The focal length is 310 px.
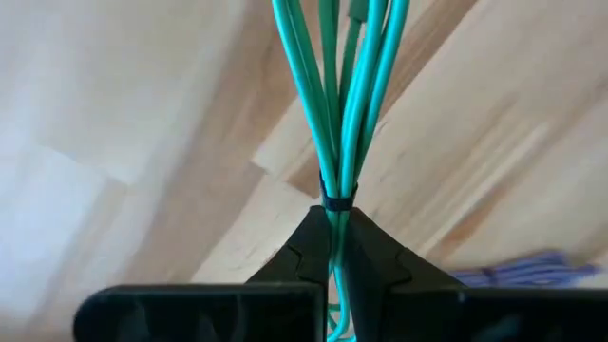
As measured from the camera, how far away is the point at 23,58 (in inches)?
5.10

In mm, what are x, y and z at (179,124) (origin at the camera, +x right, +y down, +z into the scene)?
(-62, -24, 149)

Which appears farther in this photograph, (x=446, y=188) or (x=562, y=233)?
(x=562, y=233)

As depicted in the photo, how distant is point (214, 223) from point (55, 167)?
0.082 metres

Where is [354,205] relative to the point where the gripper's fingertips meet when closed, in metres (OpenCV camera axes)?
(0.019, 0.000, 0.071)

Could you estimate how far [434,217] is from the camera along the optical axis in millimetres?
192

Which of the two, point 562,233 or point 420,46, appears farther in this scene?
point 562,233

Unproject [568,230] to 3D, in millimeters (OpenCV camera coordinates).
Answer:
(183, 39, 212)

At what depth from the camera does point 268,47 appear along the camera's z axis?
0.140m

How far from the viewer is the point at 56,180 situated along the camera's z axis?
152mm

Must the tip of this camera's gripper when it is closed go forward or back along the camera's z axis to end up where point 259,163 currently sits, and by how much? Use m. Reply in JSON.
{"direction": "forward", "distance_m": 0.053}

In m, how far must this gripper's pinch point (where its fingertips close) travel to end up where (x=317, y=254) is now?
0.039

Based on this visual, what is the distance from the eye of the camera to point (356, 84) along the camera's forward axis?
7.5 centimetres

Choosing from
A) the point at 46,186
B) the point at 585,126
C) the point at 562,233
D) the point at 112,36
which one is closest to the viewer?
the point at 112,36

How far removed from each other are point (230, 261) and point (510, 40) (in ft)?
0.636

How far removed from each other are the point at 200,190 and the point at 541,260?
0.232 metres

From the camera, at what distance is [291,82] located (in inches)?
5.82

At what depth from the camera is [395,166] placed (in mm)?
174

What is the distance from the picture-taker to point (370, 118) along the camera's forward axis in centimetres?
7.9

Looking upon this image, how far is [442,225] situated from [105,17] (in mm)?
209

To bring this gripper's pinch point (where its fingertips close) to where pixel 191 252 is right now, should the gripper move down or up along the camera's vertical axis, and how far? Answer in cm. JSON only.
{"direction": "down", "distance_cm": 2.7}

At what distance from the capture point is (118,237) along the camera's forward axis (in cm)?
17.0

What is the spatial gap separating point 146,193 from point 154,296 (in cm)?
14.3

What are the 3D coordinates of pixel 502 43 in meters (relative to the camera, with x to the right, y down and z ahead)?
(0.098, -0.065, 0.153)

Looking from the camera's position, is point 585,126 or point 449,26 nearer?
point 449,26

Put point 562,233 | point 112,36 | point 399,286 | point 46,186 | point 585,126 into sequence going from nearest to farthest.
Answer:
1. point 399,286
2. point 112,36
3. point 46,186
4. point 585,126
5. point 562,233

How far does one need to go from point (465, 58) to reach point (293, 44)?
0.121 m
